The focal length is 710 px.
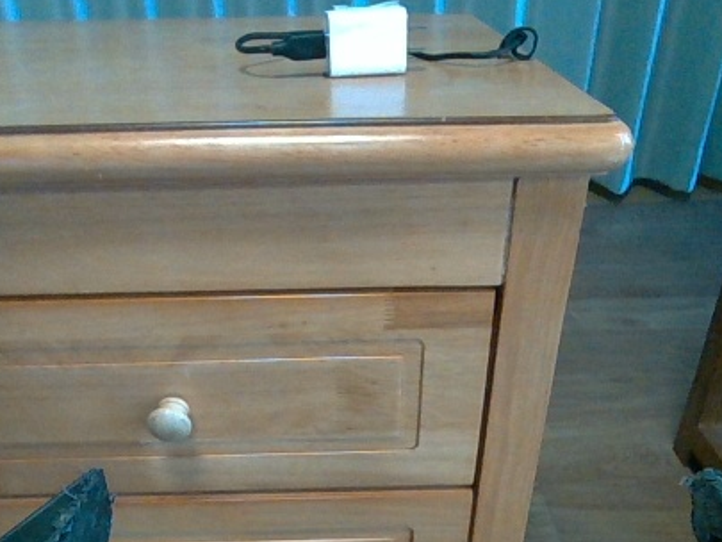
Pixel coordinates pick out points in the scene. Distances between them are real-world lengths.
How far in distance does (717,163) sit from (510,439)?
4.183 ft

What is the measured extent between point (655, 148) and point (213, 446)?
1318 millimetres

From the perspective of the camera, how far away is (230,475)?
1.461 feet

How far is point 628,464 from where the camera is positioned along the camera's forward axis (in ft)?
2.756

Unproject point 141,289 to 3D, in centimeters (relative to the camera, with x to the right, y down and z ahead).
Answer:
(-11.9, 1.0, 38.2)

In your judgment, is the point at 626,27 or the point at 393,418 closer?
the point at 393,418

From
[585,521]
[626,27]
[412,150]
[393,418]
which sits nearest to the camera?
[412,150]

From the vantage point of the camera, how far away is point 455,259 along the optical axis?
384mm

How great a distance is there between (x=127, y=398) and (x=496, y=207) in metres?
0.239

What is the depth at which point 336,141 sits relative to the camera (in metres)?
0.347

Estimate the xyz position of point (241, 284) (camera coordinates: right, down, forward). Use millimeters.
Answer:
(-65, 8, 383)

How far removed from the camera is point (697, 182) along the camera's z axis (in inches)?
61.45

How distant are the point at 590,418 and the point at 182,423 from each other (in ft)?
2.158

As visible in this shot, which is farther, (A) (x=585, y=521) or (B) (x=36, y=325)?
(A) (x=585, y=521)

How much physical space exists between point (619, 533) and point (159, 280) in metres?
0.597

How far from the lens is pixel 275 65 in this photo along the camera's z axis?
484 millimetres

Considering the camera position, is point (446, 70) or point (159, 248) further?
point (446, 70)

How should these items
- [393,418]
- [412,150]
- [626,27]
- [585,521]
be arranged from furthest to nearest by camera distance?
[626,27] → [585,521] → [393,418] → [412,150]

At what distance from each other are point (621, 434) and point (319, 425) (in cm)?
58.9

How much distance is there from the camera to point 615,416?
3.012ft

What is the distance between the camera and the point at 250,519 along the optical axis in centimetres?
46.3

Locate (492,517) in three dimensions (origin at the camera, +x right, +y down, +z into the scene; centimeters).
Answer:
(8.9, 16.8, 47.3)

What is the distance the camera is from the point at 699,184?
1.568 m
